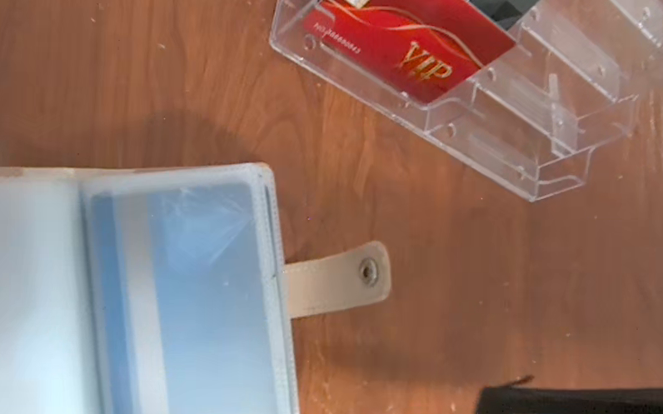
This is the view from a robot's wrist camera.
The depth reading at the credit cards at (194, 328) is 191 mm.
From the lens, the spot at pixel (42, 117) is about 188 mm away.
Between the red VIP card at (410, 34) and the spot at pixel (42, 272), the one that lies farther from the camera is the red VIP card at (410, 34).
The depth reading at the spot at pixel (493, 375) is 325 mm.
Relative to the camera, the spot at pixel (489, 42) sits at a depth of 273 mm.
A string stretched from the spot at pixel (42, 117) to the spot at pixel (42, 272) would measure 54 mm.
